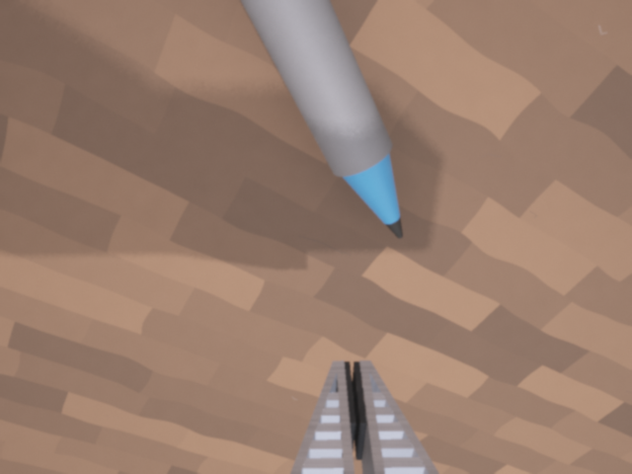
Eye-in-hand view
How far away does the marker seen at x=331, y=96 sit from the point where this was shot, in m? Around 0.093m.
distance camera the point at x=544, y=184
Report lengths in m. It's roughly 0.125m from the lens.
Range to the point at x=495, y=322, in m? Approximately 0.154m.
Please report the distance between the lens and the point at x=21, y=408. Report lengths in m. 0.172m from the camera.
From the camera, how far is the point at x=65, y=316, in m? About 0.147m from the camera.
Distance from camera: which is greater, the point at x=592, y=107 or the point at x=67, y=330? The point at x=67, y=330 sits farther back.
